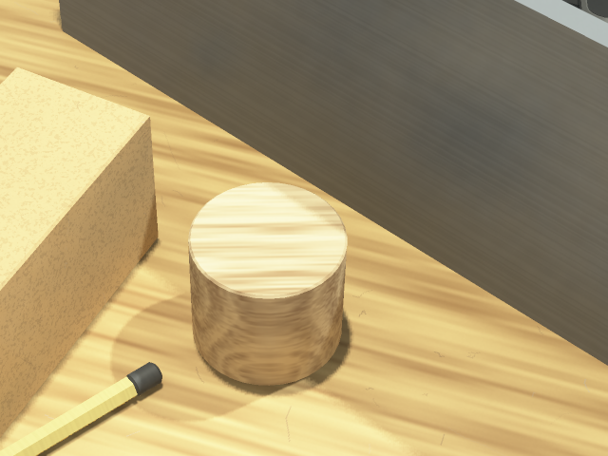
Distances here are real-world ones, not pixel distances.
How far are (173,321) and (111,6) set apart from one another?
0.445 ft

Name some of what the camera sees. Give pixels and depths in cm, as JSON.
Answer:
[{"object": "cylinder", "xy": [267, 282], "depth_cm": 45.2}]

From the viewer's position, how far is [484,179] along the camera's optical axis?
47.8 cm

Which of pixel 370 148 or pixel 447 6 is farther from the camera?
pixel 370 148

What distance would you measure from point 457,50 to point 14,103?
0.14 meters

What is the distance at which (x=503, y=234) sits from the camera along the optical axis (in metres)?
0.49

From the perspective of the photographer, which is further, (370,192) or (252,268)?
(370,192)

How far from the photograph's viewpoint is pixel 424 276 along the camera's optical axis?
514 mm

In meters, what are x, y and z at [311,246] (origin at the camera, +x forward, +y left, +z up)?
(0.463, -0.002, -0.006)

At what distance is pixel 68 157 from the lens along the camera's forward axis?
18.36 inches

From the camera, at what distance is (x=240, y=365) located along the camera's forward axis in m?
0.47

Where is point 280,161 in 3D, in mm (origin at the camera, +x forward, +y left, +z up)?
(548, 8, 24)

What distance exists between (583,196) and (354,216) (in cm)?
10.4

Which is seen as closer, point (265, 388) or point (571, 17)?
point (571, 17)

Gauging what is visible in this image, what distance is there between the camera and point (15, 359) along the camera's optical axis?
0.45 meters

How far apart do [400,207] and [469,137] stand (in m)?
0.05

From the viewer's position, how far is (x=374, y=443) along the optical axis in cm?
46.6

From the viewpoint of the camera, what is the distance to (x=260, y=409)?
0.47 metres
